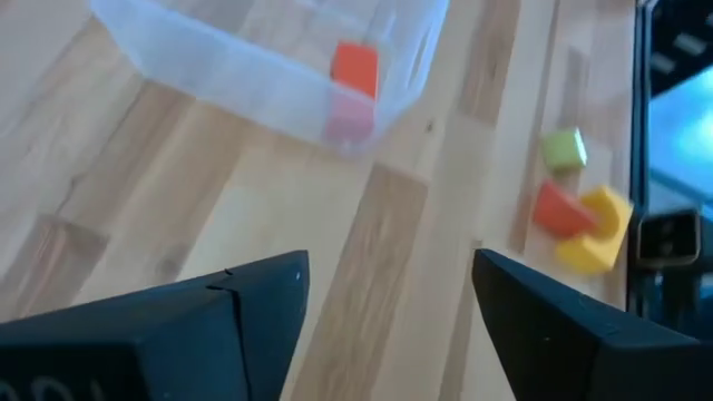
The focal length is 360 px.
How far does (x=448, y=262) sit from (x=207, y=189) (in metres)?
0.173

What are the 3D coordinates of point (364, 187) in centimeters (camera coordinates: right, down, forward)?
(0.4, -1.2, 26.2)

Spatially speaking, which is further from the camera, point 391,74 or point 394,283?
point 391,74

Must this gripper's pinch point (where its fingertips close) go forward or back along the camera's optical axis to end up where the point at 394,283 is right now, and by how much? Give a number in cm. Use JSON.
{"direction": "forward", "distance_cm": 13.6}

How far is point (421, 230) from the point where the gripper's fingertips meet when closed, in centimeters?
15.8

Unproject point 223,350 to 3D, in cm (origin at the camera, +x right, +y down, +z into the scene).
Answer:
(-2.1, 2.3, 5.6)

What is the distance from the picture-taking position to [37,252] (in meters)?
0.198

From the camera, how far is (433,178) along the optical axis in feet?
0.915

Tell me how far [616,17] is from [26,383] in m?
0.545

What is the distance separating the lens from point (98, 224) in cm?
21.0

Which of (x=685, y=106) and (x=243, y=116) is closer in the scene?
(x=243, y=116)

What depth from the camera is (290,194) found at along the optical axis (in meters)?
0.246

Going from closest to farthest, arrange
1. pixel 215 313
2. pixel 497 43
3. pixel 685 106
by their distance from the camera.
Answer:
1. pixel 215 313
2. pixel 497 43
3. pixel 685 106

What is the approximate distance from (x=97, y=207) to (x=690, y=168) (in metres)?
2.215

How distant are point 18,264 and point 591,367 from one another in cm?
26.2

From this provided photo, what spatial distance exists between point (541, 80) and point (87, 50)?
1.222ft

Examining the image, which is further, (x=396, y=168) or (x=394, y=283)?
(x=396, y=168)

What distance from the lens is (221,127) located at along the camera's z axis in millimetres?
247

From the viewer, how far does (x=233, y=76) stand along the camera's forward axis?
0.208 m

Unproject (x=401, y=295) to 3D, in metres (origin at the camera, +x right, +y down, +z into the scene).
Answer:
(0.028, 0.062, 0.245)

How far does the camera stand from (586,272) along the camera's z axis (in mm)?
280

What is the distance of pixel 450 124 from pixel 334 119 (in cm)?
12.3

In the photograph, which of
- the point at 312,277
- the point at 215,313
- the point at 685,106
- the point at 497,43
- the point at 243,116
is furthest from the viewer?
the point at 685,106

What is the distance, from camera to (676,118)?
173.7 centimetres

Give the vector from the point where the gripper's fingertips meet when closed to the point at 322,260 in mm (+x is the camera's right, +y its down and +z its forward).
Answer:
(-35, 18, 129)

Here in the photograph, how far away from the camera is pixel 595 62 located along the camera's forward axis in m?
0.372

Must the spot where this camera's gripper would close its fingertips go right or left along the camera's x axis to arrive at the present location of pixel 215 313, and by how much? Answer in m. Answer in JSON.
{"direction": "left", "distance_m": 0.033}
